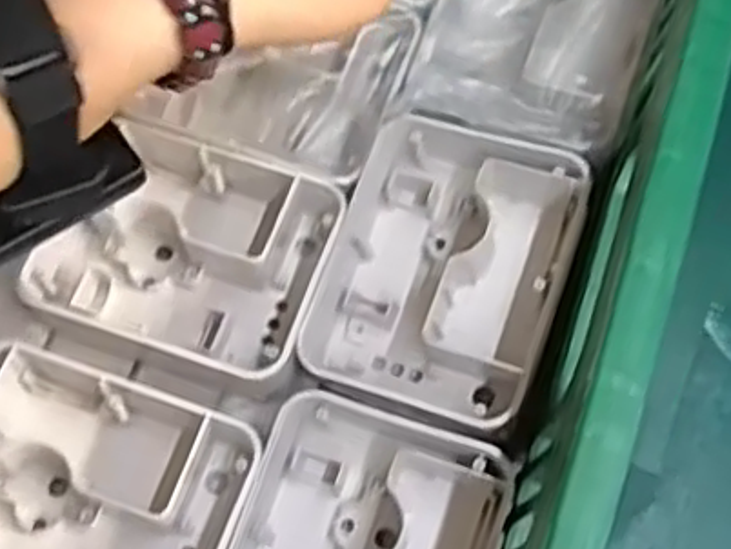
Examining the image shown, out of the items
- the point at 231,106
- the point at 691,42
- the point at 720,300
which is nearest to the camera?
the point at 691,42

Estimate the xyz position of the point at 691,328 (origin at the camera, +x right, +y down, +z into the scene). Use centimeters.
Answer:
(13.8, 2.3, 43.1)

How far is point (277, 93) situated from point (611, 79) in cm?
16.7

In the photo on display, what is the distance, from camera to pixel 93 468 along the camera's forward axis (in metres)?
0.44

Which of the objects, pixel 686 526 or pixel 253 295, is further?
pixel 253 295

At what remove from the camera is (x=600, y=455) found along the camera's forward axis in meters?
0.34

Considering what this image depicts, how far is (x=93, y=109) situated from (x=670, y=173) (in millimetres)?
206

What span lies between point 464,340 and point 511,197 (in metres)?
0.07

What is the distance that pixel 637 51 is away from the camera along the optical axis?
18.30 inches

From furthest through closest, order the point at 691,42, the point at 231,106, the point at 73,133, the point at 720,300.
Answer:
the point at 231,106 > the point at 720,300 > the point at 691,42 > the point at 73,133

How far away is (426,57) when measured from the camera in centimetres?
47.4

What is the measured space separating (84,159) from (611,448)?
0.20 m

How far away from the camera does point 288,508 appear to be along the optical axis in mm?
434

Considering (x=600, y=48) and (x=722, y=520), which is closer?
(x=722, y=520)

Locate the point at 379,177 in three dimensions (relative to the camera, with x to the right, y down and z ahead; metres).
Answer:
(0.006, -0.045, 0.471)

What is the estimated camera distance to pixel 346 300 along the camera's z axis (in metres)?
0.47

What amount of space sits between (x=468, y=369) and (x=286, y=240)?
10.7cm

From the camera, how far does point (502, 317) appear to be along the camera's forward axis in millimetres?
461

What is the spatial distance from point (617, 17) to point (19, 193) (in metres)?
0.28

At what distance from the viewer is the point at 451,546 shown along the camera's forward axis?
421mm

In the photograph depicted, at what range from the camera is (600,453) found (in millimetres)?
337

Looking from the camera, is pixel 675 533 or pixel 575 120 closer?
pixel 675 533

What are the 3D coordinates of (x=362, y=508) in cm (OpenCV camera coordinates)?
(-0.1, 10.0, 43.3)
